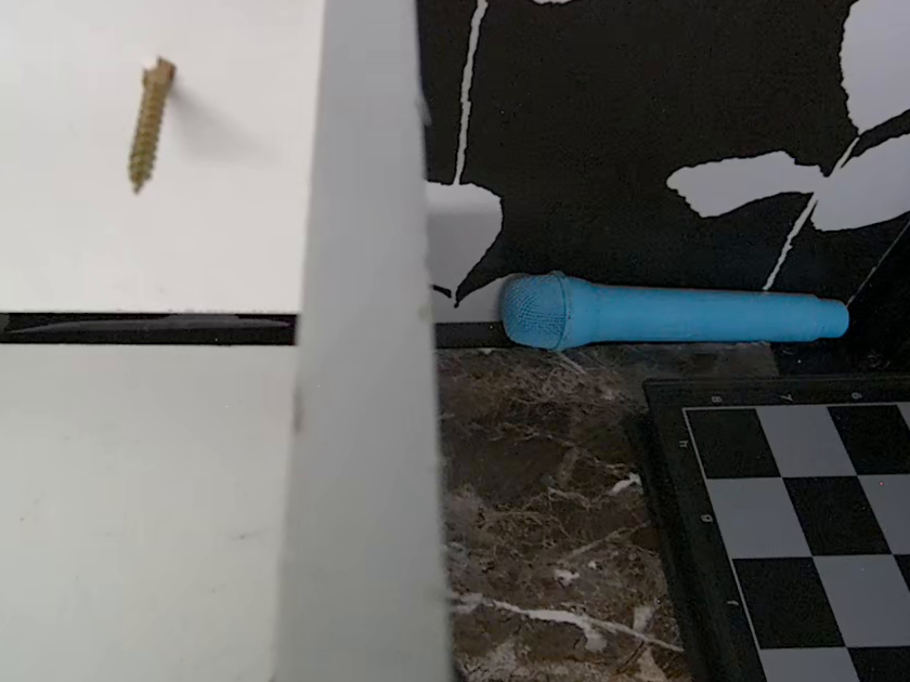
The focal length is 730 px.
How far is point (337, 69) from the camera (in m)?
0.09
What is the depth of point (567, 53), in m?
0.37
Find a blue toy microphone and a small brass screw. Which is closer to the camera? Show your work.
Blue toy microphone: at (557, 311), depth ≈ 46.5 cm
Small brass screw: at (160, 73), depth ≈ 11.7 cm
Depths: 11.7 < 46.5
Closer: small brass screw
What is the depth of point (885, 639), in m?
0.34
